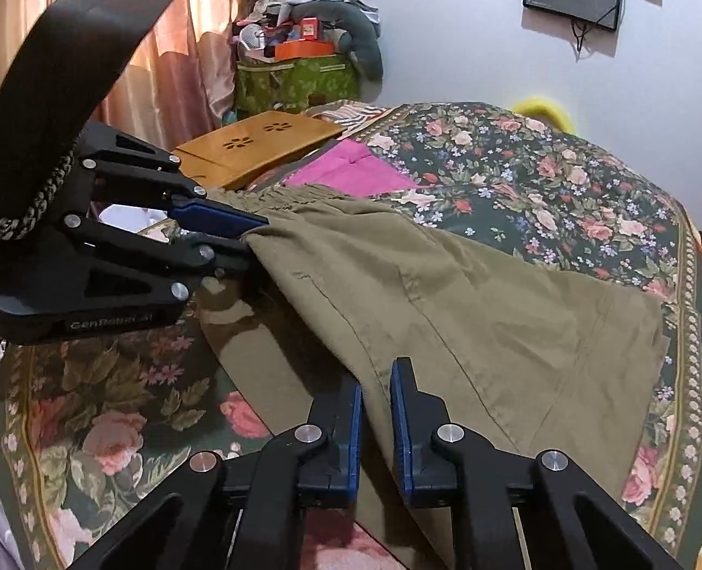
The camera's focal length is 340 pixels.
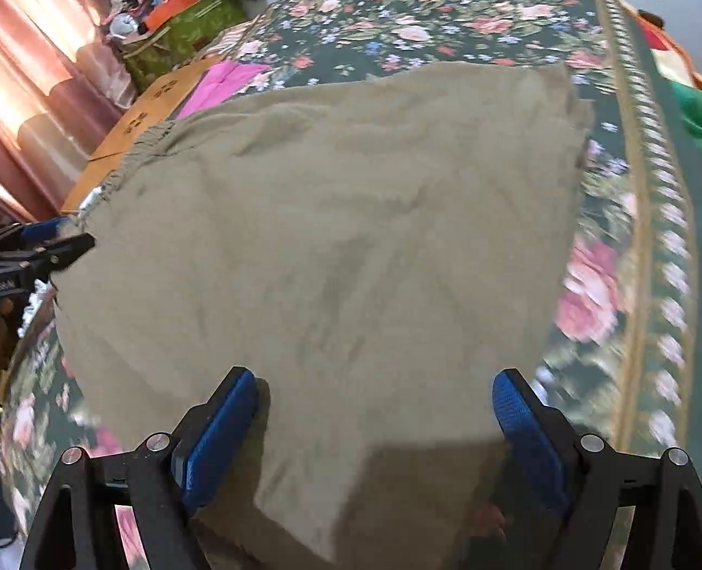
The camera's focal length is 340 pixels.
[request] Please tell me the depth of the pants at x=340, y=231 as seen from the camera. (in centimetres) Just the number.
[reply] 16.4
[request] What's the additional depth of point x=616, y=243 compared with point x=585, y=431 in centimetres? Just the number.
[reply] 3.4
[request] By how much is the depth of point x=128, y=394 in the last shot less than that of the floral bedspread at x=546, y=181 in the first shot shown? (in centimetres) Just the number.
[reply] 43.7
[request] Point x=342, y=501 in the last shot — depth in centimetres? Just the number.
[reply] 9.7
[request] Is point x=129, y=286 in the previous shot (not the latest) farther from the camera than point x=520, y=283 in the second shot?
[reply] No
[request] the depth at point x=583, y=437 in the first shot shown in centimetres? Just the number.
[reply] 16.7
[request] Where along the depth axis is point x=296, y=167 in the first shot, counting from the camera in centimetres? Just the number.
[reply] 58.2
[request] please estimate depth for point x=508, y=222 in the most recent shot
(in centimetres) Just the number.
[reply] 15.5
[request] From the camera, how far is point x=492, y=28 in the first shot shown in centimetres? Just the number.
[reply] 106.6
